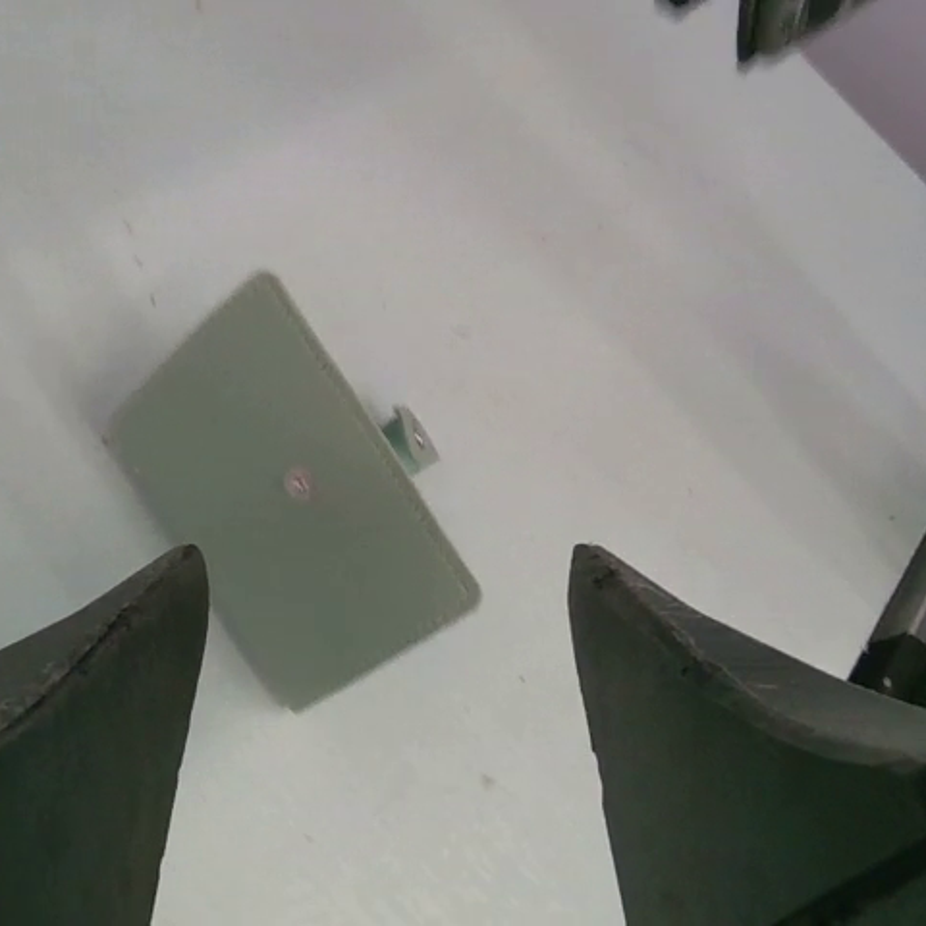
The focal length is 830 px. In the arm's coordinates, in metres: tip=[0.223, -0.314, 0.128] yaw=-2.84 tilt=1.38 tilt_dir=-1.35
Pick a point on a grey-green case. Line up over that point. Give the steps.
Grey-green case: at (257, 458)
Where the gripper would land: (244, 697)
Error right in the image ≈ -0.011 m
Error up in the image ≈ 0.056 m
Image right, in the arm's axes = (cos(yaw), sin(yaw)) = (cos(-2.84), sin(-2.84)) = (-0.955, -0.297)
Image up, in the arm's axes = (-sin(yaw), cos(yaw)) = (0.297, -0.955)
Move = error right × image right + error up × image up = -0.011 × (-0.955, -0.297) + 0.056 × (0.297, -0.955) = (0.027, -0.050) m
Goal = tip + move = (0.223, -0.314) + (0.027, -0.050) = (0.250, -0.364) m
Distance to move = √(0.027² + (-0.050)²) = 0.057 m
Lined up before the move (within 0.02 m)? 0.057 ≥ 0.02, so no
